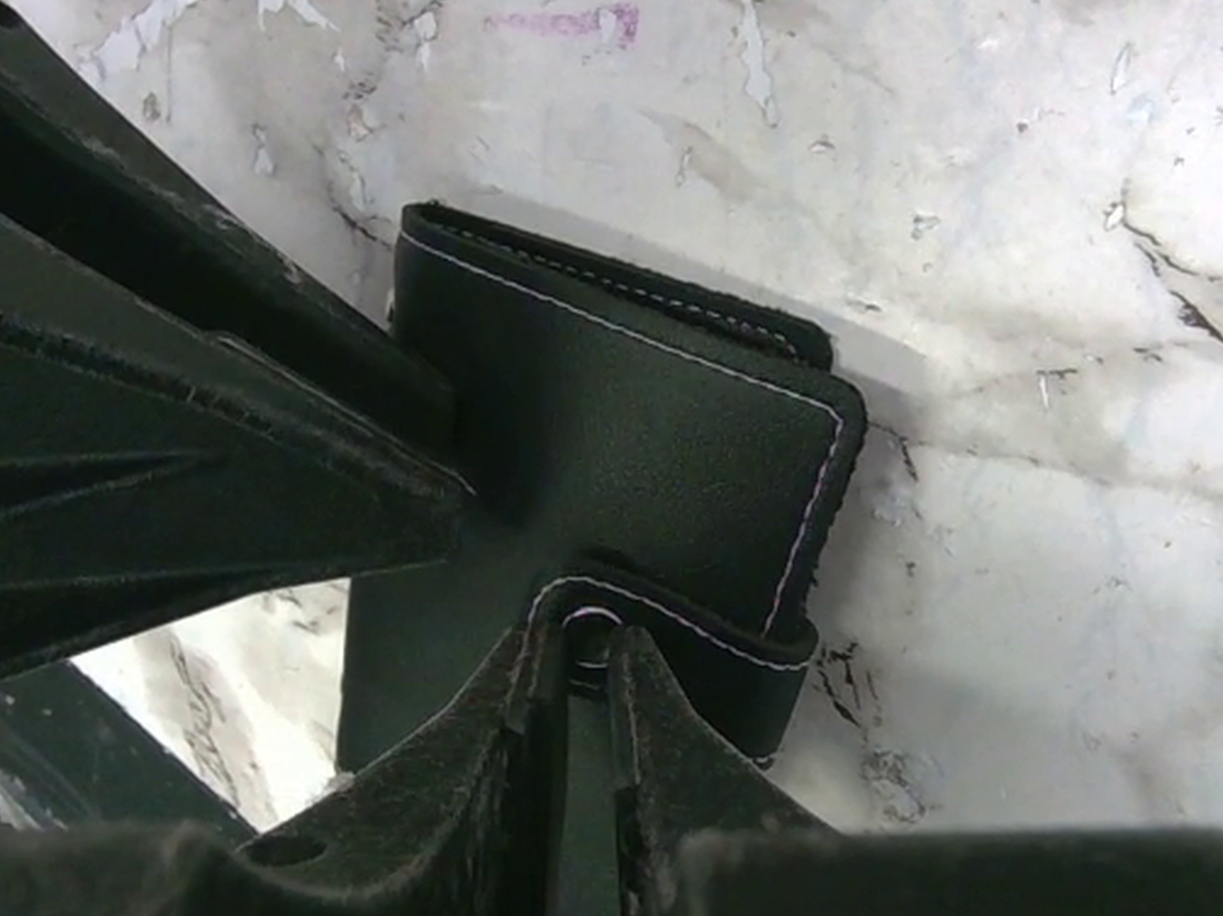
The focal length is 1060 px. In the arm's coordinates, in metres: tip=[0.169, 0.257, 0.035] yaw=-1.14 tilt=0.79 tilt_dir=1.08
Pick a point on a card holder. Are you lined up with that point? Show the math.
Card holder: at (632, 422)
Going straight down, the gripper lands at: (668, 596)
Offset right in the picture ≈ 0.002 m
Offset up in the picture ≈ 0.031 m
Picture right, in the arm's axes = (cos(yaw), sin(yaw)) = (cos(-1.14), sin(-1.14)) = (0.418, -0.909)
Picture up, in the arm's axes = (-sin(yaw), cos(yaw)) = (0.909, 0.418)
Move = offset right × picture right + offset up × picture up = 0.002 × (0.418, -0.909) + 0.031 × (0.909, 0.418) = (0.029, 0.011) m
Goal = tip + move = (0.169, 0.257) + (0.029, 0.011) = (0.198, 0.268) m
Distance to move = √(0.029² + 0.011²) = 0.031 m
Lined up (within 0.02 m)? 0.031 ≥ 0.02, so no
